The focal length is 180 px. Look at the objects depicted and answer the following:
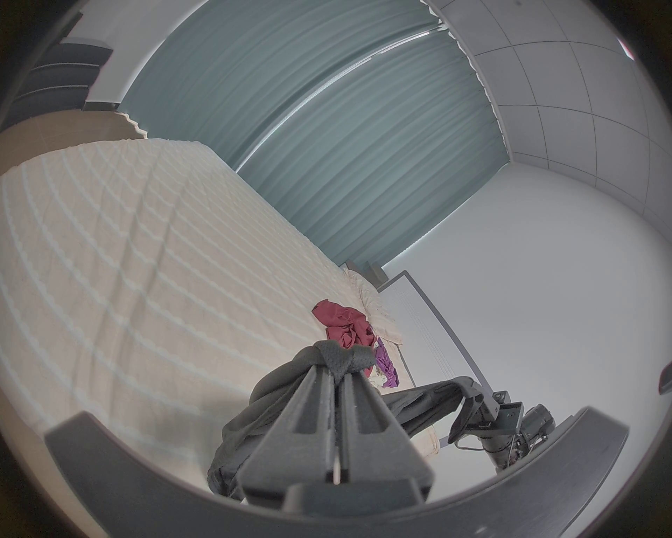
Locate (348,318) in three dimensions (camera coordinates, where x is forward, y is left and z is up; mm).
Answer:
(875, -66, -246)

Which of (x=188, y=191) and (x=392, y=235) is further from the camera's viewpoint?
(x=392, y=235)

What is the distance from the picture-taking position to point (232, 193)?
2.783 feet

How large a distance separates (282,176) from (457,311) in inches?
70.92

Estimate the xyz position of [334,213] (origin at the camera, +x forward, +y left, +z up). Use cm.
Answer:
(168.2, 0.6, 52.6)

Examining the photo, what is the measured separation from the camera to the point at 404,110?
1.224m

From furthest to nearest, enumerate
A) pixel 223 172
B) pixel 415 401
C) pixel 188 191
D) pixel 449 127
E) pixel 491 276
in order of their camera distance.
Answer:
1. pixel 449 127
2. pixel 491 276
3. pixel 223 172
4. pixel 188 191
5. pixel 415 401

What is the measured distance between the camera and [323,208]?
1.643 m

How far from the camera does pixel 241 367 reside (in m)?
0.350

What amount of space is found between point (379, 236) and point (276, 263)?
1.372 m

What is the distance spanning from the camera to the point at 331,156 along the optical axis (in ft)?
4.573

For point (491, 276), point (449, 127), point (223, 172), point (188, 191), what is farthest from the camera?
point (449, 127)

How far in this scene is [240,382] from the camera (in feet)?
1.058

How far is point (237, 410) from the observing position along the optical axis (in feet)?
0.888

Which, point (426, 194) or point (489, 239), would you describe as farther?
point (426, 194)

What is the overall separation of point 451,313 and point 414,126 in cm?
165.8

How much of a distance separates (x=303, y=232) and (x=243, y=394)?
1.563 meters

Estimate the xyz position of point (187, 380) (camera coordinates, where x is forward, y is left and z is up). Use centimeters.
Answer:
(23.6, 26.5, -20.0)

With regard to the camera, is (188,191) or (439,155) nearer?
(188,191)

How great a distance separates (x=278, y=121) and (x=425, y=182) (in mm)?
1480

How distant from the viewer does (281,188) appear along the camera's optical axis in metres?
1.479

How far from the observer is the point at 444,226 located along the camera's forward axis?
1.810m

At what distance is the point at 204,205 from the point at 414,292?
64.65 inches
